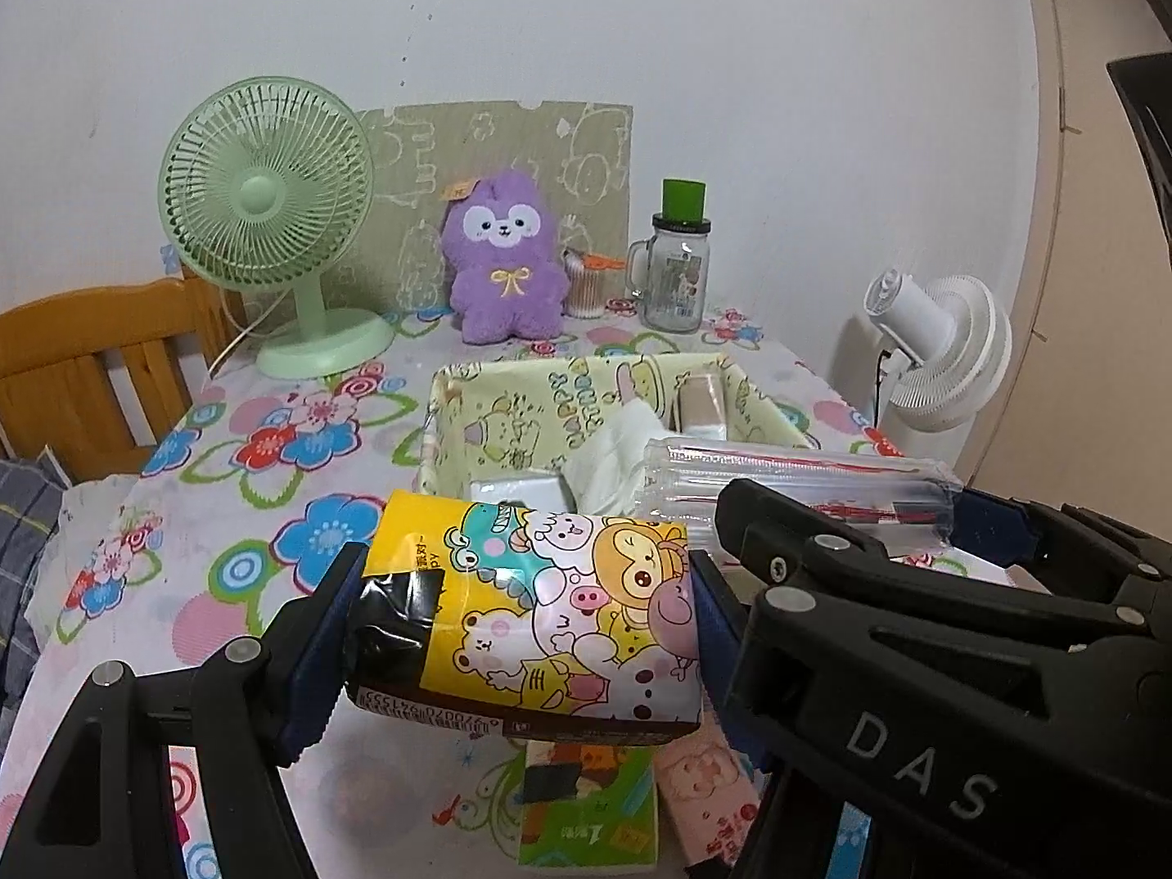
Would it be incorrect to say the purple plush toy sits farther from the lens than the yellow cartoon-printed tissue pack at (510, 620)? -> No
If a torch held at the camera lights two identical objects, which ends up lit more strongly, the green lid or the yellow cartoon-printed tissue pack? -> The yellow cartoon-printed tissue pack
